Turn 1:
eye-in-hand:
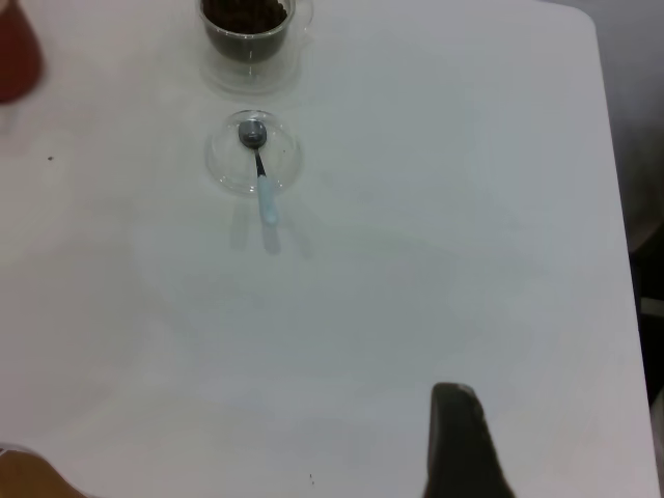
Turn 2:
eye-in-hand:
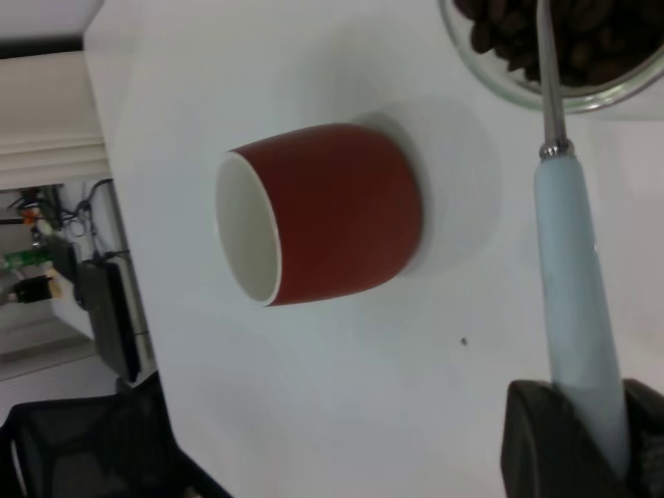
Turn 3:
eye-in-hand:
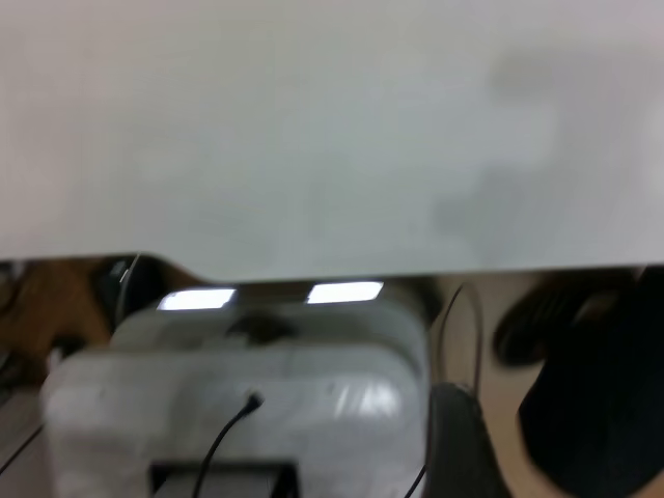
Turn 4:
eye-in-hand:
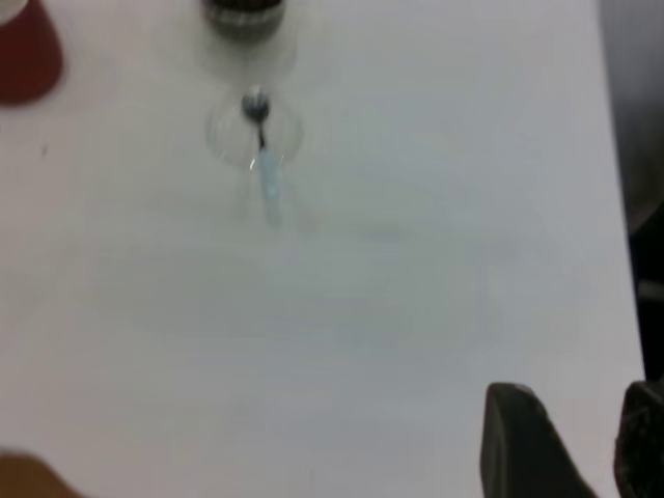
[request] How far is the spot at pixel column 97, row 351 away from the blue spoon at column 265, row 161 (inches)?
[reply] Close to 8.3 inches.
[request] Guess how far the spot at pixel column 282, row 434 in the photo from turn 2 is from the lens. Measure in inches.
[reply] 22.8 inches.
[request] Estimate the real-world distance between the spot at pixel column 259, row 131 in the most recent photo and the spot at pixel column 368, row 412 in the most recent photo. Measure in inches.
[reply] Roughly 10.4 inches in a straight line.
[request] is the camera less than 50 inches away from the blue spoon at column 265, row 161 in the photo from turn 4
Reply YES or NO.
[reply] YES
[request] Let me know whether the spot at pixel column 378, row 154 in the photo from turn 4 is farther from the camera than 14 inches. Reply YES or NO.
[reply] YES
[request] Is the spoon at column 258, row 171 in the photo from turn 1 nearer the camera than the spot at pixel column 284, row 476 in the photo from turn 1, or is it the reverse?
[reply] The spot at pixel column 284, row 476 in the photo from turn 1.
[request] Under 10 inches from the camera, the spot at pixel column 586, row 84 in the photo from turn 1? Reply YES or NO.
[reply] NO
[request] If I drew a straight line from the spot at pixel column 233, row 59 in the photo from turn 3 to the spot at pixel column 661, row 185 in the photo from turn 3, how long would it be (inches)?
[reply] Around 11.2 inches, point to point.
